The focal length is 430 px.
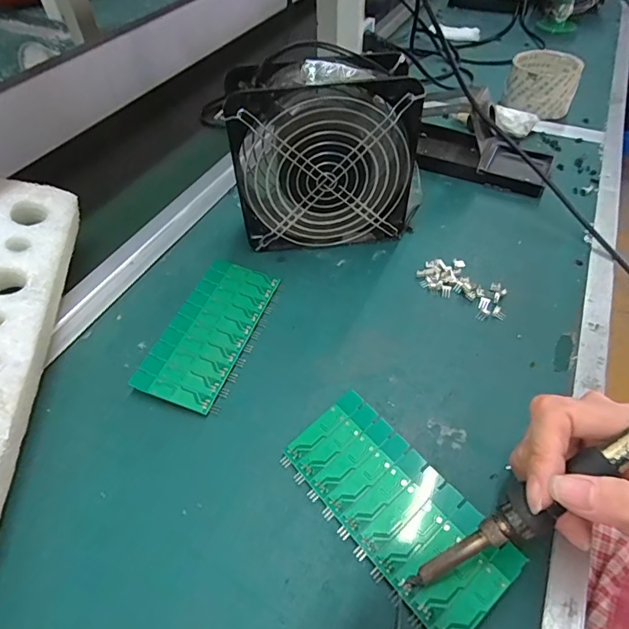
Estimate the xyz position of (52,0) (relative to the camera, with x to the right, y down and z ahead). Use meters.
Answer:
(-0.448, -0.537, 0.742)

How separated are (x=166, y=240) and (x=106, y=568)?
0.925 feet

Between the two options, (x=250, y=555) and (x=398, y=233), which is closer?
(x=250, y=555)

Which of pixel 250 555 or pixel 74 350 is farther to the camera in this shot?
pixel 74 350

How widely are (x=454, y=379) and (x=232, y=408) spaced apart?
16.6cm

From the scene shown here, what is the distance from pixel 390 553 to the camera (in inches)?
9.58

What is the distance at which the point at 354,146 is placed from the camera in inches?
13.50

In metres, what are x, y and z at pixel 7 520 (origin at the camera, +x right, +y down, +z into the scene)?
(-0.189, 0.127, 0.268)

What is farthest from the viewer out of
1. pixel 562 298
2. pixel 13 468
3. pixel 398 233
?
pixel 398 233

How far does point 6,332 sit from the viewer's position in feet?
0.994

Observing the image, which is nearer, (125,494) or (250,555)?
(250,555)

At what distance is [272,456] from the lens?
0.950 ft

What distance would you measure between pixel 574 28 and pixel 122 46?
0.772m

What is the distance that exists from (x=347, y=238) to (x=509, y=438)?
223mm

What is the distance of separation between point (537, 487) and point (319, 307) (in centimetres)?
21.9

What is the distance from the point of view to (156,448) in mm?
294

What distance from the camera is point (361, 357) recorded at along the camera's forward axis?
339 millimetres

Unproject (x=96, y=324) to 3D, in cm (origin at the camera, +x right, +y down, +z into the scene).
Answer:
(-18.4, 0.9, 36.6)

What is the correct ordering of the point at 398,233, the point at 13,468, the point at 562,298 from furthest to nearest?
1. the point at 398,233
2. the point at 562,298
3. the point at 13,468

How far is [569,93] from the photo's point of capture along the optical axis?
0.543 m

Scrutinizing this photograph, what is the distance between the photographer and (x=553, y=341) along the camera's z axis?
1.118ft

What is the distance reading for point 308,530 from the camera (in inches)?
10.18

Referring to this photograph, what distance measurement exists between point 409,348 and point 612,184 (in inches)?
13.06
